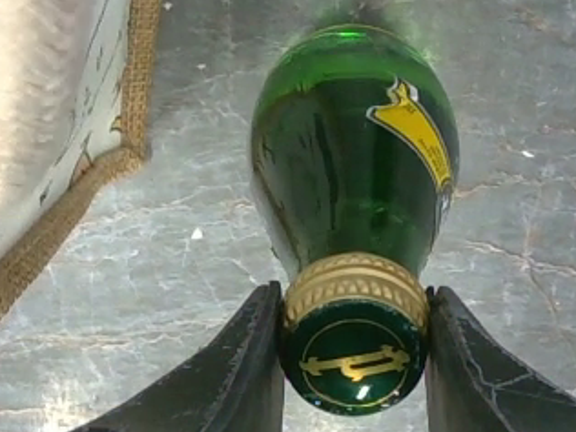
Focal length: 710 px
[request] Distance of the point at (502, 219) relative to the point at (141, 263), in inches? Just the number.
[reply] 6.4
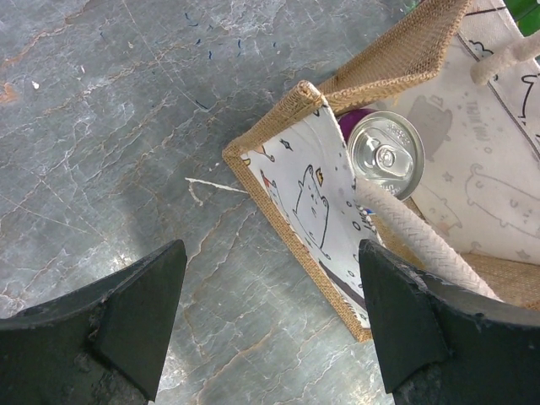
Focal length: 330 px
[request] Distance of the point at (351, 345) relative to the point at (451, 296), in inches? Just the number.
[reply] 10.1
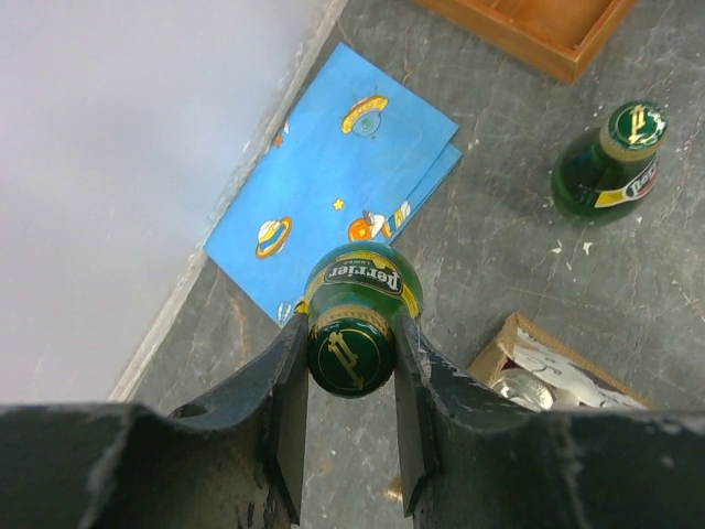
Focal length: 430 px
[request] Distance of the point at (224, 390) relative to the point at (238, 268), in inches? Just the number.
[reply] 17.3
